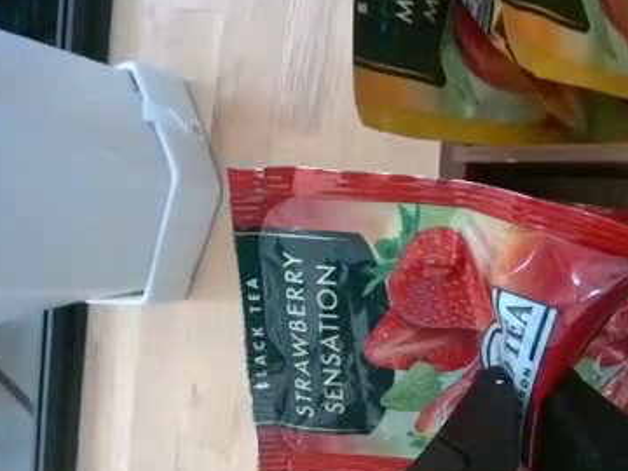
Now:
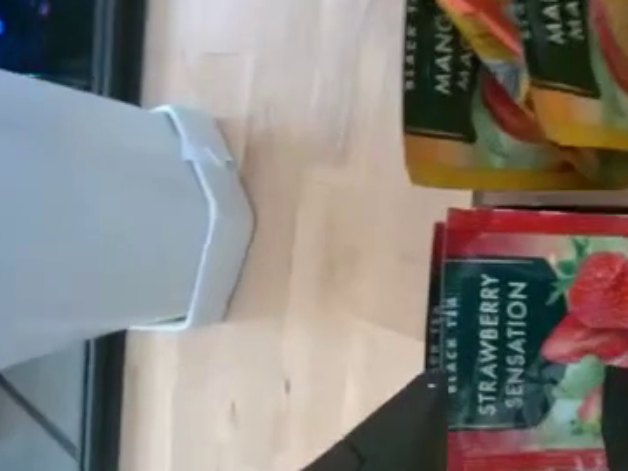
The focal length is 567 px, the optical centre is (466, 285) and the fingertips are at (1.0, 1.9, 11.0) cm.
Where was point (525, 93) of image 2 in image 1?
[497, 17]
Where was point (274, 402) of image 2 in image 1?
[236, 386]
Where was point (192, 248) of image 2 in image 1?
[150, 216]
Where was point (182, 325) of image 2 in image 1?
[140, 300]
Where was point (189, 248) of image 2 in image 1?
[146, 217]
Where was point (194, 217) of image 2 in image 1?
[152, 183]
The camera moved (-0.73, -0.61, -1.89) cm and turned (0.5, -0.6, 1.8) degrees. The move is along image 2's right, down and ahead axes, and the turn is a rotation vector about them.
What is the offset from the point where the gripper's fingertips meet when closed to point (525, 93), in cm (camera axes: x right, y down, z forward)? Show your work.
Same point in image 1: (497, 17)
Lens distortion: small
Corrected for the turn = (497, 17) rotated by (-0.5, 0.6, -1.8) degrees = (494, 22)
Disparity in y = 22 − 93 = -71 px
Pixels from centre = 22 − 285 = -263 px
Depth = (focal length × move down − pixels from centre × move ahead) ÷ disparity = (567 × (-0.61) − (-263) × (-1.89)) ÷ (-71) = (-345.87 − 497.07) ÷ (-71) = -842.94 ÷ (-71) = 11.9 cm
Right of the camera = (x − centre x) × depth ÷ focal length = (525 − 466) × 11.9 ÷ 567 = 1.2 cm
Down from the camera = (y − centre y) × depth ÷ focal length = (93 − 285) × 11.9 ÷ 567 = -4.0 cm
Offset = (right, down, depth) − fingertips = (1.2, -4.0, 11.9) − (1.0, 1.9, 11.0) = (0.2, -5.9, 0.9) cm
Is that point where the fingertips would close? no
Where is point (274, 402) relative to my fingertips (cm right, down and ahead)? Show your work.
Same point in image 1: (236, 386)
Lens distortion: small
Corrected for the turn = (236, 386) rotated by (-0.5, 0.6, -1.8) degrees = (246, 398)
Disparity in x = 246 − 274 = -28 px
Pixels from centre = 246 − 466 = -220 px
Depth = (focal length × move right − pixels from centre × move ahead) ÷ disparity = (567 × (-0.73) − (-220) × (-1.89)) ÷ (-28) = (-413.91 − 415.8) ÷ (-28) = -829.71 ÷ (-28) = 29.6 cm
Right of the camera = (x − centre x) × depth ÷ focal length = (274 − 466) × 29.6 ÷ 567 = -10.0 cm
Down from the camera = (y − centre y) × depth ÷ focal length = (402 − 285) × 29.6 ÷ 567 = 6.1 cm
Offset = (right, down, depth) − fingertips = (-10.0, 6.1, 29.6) − (1.0, 1.9, 11.0) = (-11.0, 4.2, 18.6) cm
Is that point where the fingertips would close? no
